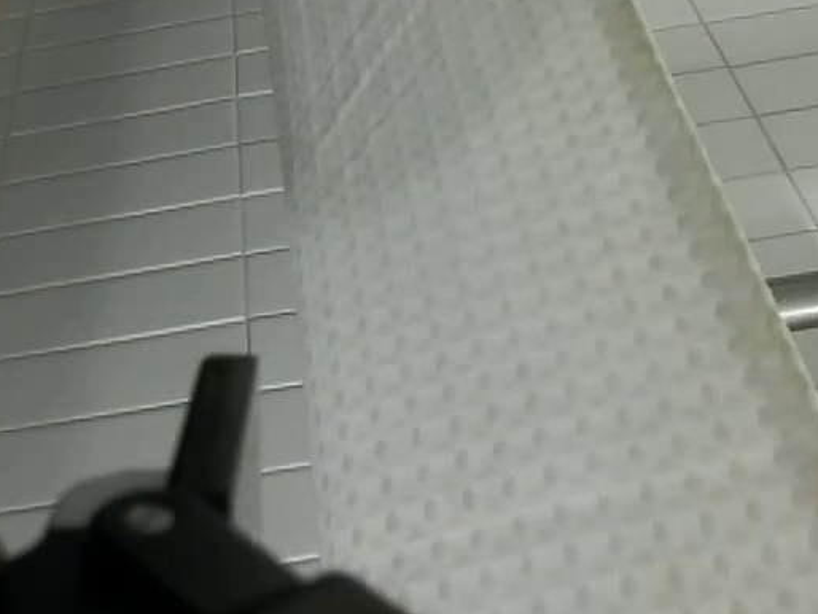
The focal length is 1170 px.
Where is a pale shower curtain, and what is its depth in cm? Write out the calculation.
Location: (557, 339)
Edge pixels: (303, 330), (700, 145)
Span in pixels = √((700 - 303)² + (330 - 145)²) = 438 px
Actual span ≈ 11.1 cm
Distance from the camera = focal length · actual span / span in pixels = 1170 · 11.1 / 438 = 29.7 cm
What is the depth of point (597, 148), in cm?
30.4
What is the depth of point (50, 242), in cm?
102.0
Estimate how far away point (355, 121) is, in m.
0.351
